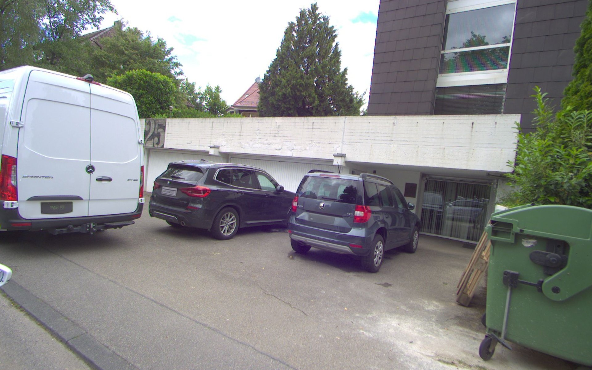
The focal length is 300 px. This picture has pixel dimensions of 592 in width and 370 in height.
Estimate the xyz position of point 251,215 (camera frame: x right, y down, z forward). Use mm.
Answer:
(-1093, 517, 7299)

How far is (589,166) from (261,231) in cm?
672

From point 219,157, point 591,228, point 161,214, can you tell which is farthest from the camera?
point 219,157

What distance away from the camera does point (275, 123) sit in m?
10.7

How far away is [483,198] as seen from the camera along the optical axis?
9.94 meters

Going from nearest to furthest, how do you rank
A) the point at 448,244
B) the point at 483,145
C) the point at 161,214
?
the point at 161,214 < the point at 483,145 < the point at 448,244

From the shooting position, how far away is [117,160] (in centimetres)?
507

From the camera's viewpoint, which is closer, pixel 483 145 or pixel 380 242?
pixel 380 242

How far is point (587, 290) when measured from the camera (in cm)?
235

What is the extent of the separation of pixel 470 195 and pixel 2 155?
37.4 ft

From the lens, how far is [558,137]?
14.7 feet

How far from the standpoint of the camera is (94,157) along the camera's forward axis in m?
4.75

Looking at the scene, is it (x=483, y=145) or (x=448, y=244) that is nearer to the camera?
(x=483, y=145)

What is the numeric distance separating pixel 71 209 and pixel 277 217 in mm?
4680

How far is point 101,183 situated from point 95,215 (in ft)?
1.65

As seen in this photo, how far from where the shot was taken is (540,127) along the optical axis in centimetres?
416

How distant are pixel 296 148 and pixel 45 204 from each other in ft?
23.3

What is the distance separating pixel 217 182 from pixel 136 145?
166 cm

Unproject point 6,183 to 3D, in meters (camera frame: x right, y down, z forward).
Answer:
(-3.80, -0.12, 3.97)

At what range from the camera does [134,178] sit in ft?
17.6

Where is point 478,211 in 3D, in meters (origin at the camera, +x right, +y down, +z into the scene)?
(6.02, 0.57, 10.09)

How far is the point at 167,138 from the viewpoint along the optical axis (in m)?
13.7

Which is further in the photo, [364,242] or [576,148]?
[364,242]
